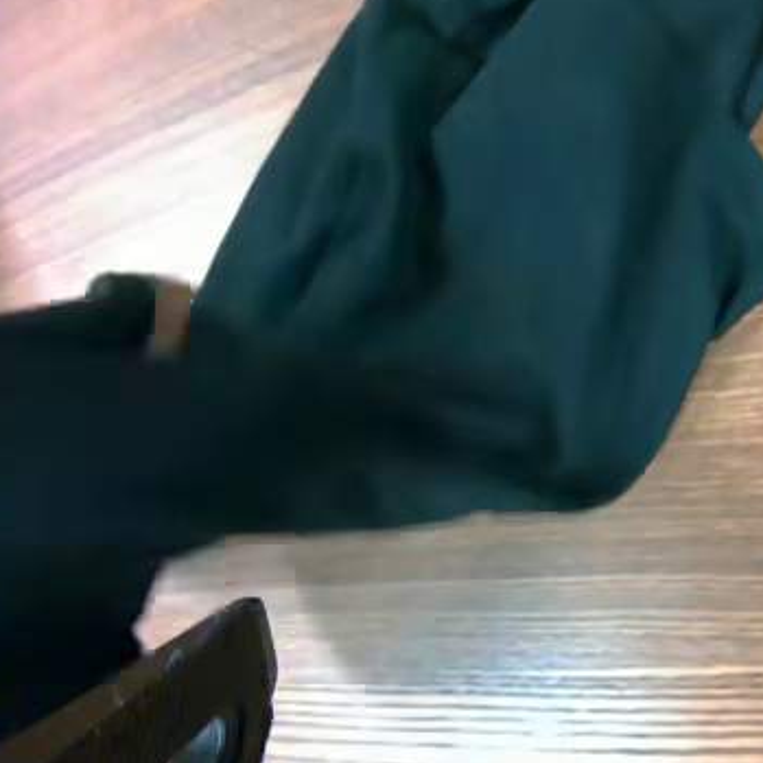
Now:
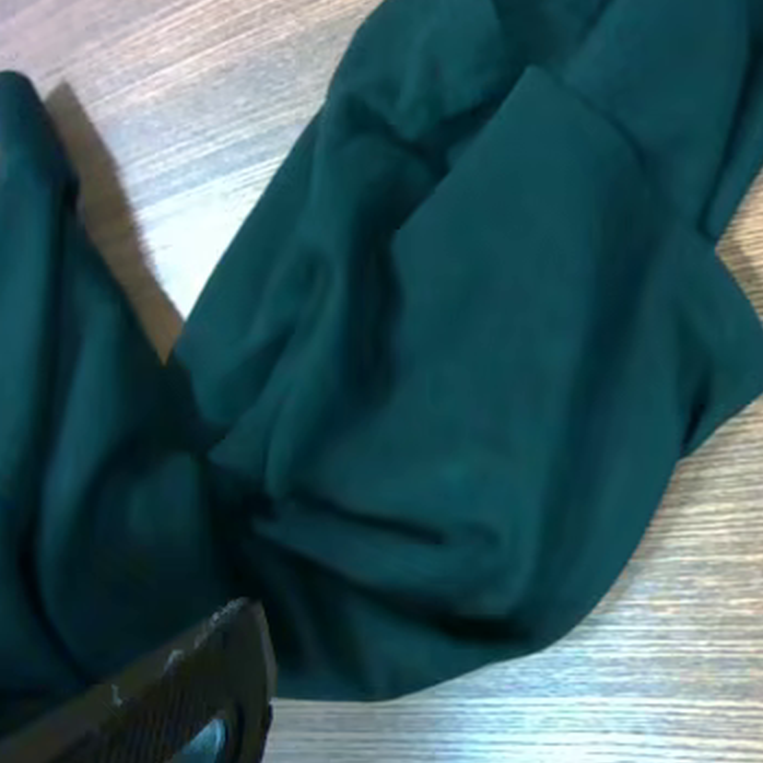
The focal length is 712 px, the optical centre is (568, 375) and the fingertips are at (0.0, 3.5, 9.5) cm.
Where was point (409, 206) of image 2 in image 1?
[449, 100]
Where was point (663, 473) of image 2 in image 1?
[694, 358]
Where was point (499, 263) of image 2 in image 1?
[536, 156]
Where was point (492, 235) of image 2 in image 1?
[530, 128]
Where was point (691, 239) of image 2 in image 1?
[726, 127]
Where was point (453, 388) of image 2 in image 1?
[491, 281]
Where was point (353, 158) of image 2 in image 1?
[394, 53]
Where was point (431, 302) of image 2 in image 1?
[474, 196]
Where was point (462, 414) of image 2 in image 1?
[500, 306]
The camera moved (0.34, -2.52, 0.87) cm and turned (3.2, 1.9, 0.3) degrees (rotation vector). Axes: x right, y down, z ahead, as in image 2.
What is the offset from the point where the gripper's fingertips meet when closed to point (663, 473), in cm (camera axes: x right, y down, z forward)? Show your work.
In image 1: (694, 358)
Lens distortion: small
With the camera's turn undone = (694, 358) rotated by (-3.2, -1.9, -0.3) degrees = (670, 397)
Shift in y = 397 - 473 = -76 px
Pixels from centre = 397 - 375 = 22 px
Depth = (focal length * move down - pixels from centre * move ahead) / shift = (712 * (-2.52) - 22 * 0.87) / (-76) = (-1794.24 - 19.14) / (-76) = -1813.38 / (-76) = 23.9 cm
Right of the camera = (x - centre x) * depth / focal length = (663 - 568) * 23.9 / 712 = 3.2 cm
Down from the camera = (y - centre y) * depth / focal length = (473 - 375) * 23.9 / 712 = 3.3 cm
Offset = (right, down, depth) - fingertips = (3.2, 3.3, 23.9) - (0.0, 3.5, 9.5) = (3.2, -0.2, 14.4) cm
Between the fingers? no
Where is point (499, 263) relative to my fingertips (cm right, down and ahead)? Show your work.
In image 1: (536, 156)
Lens distortion: small
With the camera's turn undone = (536, 156) rotated by (-3.2, -1.9, -0.3) degrees = (512, 199)
Shift in y = 199 - 263 = -64 px
Pixels from centre = 199 - 375 = -176 px
Depth = (focal length * move down - pixels from centre * move ahead) / shift = (712 * (-2.52) - (-176) * 0.87) / (-64) = (-1794.24 - (-153.12)) / (-64) = -1641.12 / (-64) = 25.6 cm
Right of the camera = (x - centre x) * depth / focal length = (499 - 568) * 25.6 / 712 = -2.5 cm
Down from the camera = (y - centre y) * depth / focal length = (263 - 375) * 25.6 / 712 = -4.0 cm
Offset = (right, down, depth) - fingertips = (-2.5, -4.0, 25.6) - (0.0, 3.5, 9.5) = (-2.5, -7.5, 16.1) cm
Between the fingers? no
